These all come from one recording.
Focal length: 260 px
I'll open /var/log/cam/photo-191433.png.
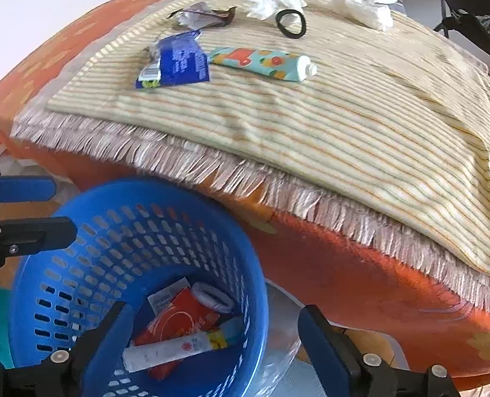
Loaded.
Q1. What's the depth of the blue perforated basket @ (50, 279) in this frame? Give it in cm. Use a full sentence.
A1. The depth of the blue perforated basket @ (50, 279) is 22.1 cm.

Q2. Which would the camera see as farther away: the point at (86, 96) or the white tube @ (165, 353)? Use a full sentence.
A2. Between the point at (86, 96) and the white tube @ (165, 353), the object deeper in the scene is the white tube @ (165, 353).

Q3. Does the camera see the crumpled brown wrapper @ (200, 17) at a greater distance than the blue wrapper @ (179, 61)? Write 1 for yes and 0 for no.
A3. 1

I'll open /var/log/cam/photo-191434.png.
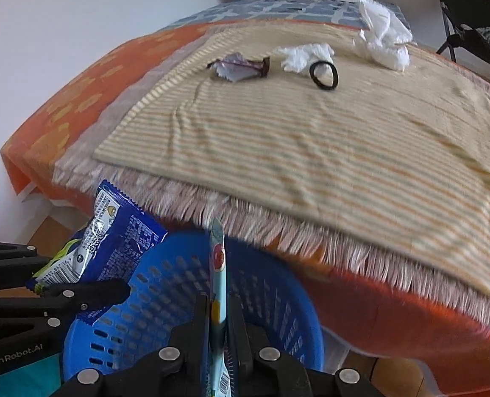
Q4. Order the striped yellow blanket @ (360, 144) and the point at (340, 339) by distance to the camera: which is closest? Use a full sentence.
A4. In the depth comparison of the striped yellow blanket @ (360, 144) and the point at (340, 339), the closer one is the striped yellow blanket @ (360, 144).

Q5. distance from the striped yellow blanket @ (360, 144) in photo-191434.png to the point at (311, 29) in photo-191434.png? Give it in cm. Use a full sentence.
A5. Measured point to point, the striped yellow blanket @ (360, 144) in photo-191434.png and the point at (311, 29) in photo-191434.png are 37.2 cm apart.

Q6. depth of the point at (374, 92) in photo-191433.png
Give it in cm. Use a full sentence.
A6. The image puts the point at (374, 92) in photo-191433.png at a depth of 19.8 cm.

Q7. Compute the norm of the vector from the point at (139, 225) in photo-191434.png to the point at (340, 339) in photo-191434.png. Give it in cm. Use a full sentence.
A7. The vector from the point at (139, 225) in photo-191434.png to the point at (340, 339) in photo-191434.png has a length of 27.7 cm.

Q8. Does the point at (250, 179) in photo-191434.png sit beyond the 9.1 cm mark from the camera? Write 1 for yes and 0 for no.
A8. 1

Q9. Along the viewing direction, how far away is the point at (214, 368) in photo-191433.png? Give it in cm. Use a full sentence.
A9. The range from the camera to the point at (214, 368) in photo-191433.png is 32.6 cm.

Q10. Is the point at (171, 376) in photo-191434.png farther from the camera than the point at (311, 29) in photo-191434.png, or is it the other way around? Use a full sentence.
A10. Depth comparison of the point at (171, 376) in photo-191434.png and the point at (311, 29) in photo-191434.png: the farther is the point at (311, 29) in photo-191434.png.

